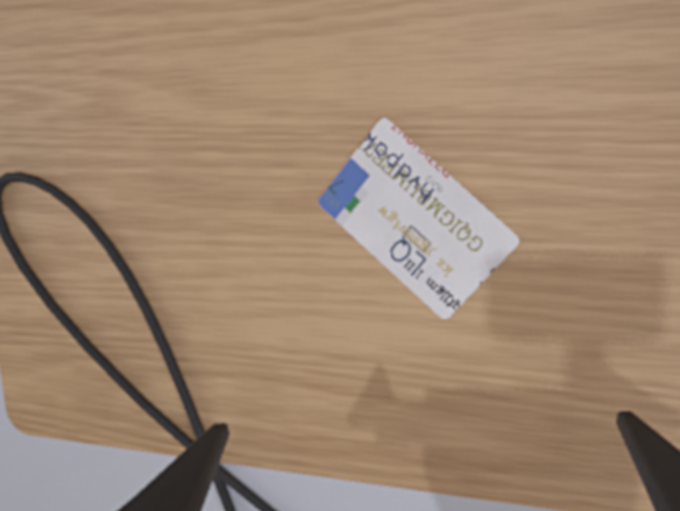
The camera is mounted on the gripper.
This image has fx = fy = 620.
For pixel 168,434 versus pixel 245,145, closer to the camera is pixel 245,145.
The card at 418,219 sits 29.0 cm from the camera.
Between pixel 202,370 and pixel 646,409, the object deeper in the scene is pixel 202,370.
